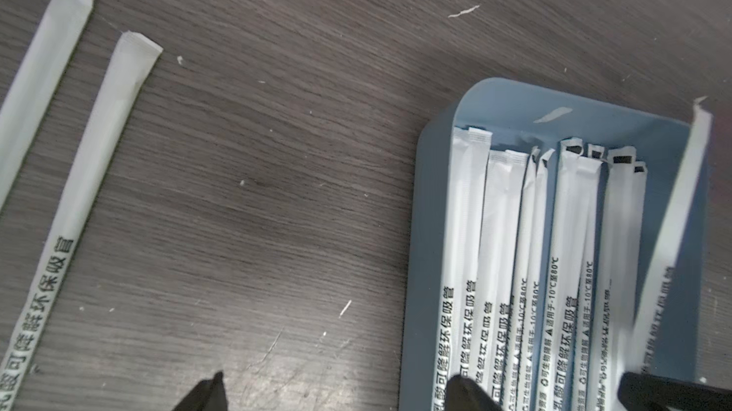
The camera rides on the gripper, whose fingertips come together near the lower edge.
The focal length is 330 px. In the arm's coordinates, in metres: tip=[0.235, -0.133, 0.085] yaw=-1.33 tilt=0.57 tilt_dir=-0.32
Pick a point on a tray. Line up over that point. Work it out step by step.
Tray: at (428, 244)
Spot straight below the gripper: (278, 323)
Gap right in the picture ≈ 0.069 m
Gap up in the picture ≈ 0.037 m
Picture right, in the arm's axes = (cos(yaw), sin(yaw)) = (cos(-1.33), sin(-1.33)) = (0.238, -0.971)
Picture up, in the arm's axes = (-sin(yaw), cos(yaw)) = (0.971, 0.238)
Move = gap right × picture right + gap up × picture up = 0.069 × (0.238, -0.971) + 0.037 × (0.971, 0.238) = (0.052, -0.058) m
Target = tip + move = (0.235, -0.133) + (0.052, -0.058) = (0.287, -0.191) m
Length of the move = √(0.052² + (-0.058)²) = 0.078 m
Lined up before moving (within 0.02 m)? 0.078 ≥ 0.02, so no
